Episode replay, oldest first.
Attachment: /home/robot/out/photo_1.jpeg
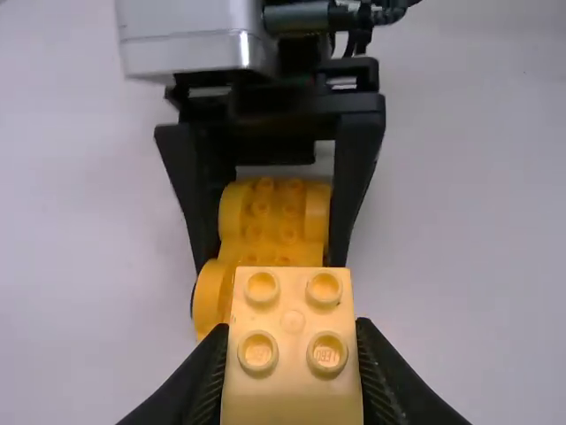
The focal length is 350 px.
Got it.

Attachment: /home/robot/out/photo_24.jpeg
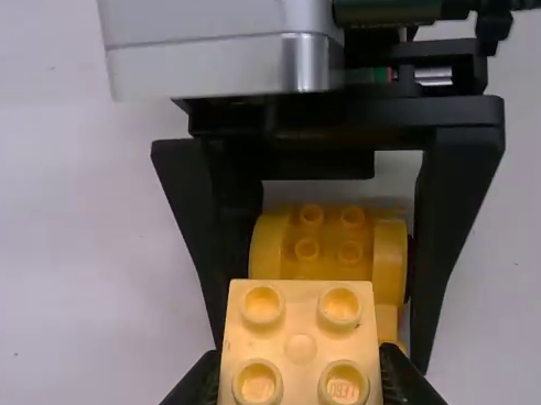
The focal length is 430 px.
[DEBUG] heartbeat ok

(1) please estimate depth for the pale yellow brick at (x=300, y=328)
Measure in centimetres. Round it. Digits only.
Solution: 9
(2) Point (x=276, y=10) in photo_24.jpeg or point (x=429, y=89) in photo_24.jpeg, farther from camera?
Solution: point (x=429, y=89) in photo_24.jpeg
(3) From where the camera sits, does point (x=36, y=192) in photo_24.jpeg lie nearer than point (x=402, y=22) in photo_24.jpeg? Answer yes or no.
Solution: No
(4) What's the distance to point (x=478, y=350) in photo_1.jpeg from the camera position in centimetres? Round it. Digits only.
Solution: 16
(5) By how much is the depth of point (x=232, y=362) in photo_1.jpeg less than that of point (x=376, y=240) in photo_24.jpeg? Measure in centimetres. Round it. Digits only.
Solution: 6
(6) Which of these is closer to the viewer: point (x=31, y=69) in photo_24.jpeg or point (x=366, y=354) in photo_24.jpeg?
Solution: point (x=366, y=354) in photo_24.jpeg
